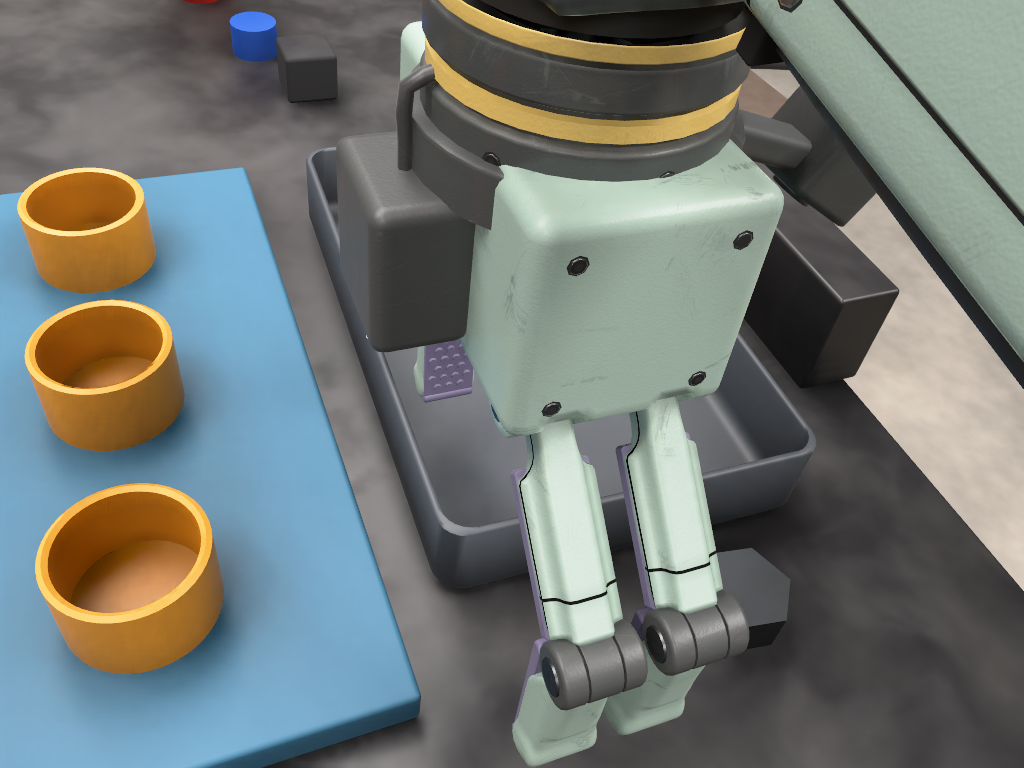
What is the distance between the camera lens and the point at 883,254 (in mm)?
2061

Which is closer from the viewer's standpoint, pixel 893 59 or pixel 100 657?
pixel 893 59

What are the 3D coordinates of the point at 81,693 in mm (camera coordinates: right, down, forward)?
(-119, 86, 253)

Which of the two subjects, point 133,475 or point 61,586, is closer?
point 61,586

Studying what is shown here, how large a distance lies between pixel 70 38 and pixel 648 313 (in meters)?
0.491

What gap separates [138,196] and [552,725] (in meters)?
0.267

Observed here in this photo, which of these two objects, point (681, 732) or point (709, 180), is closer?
point (709, 180)

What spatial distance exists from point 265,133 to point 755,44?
418 mm

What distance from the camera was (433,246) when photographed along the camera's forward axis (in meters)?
0.179

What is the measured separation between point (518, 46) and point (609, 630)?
12.0 centimetres

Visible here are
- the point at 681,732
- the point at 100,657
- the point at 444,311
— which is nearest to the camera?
the point at 444,311

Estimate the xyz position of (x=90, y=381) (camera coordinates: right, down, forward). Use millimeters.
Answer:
(-151, -1, 329)

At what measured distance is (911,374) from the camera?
1.787m

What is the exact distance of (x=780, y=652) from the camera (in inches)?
11.87

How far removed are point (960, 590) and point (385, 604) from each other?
0.204 m

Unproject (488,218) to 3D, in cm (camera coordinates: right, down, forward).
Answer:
(-0.4, -3.1, 17.0)

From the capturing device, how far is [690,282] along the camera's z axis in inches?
6.84

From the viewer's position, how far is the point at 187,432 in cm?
32.1

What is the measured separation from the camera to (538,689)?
211 mm

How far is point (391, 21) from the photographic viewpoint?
0.590 m

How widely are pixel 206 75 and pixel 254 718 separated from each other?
0.390m

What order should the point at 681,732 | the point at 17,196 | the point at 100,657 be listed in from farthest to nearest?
the point at 17,196
the point at 681,732
the point at 100,657

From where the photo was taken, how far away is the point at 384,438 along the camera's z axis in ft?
1.138
